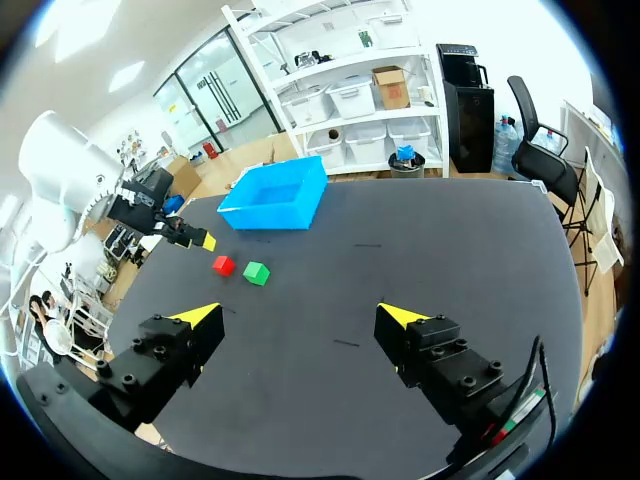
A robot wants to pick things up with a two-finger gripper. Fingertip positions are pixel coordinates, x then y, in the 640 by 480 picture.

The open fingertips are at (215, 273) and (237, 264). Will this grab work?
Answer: Yes

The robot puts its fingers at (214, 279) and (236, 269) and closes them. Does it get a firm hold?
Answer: No

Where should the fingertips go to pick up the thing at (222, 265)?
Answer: [[217, 278], [235, 257]]

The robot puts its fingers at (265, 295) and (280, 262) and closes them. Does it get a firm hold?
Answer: No

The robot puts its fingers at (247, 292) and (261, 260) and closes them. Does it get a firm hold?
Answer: Yes

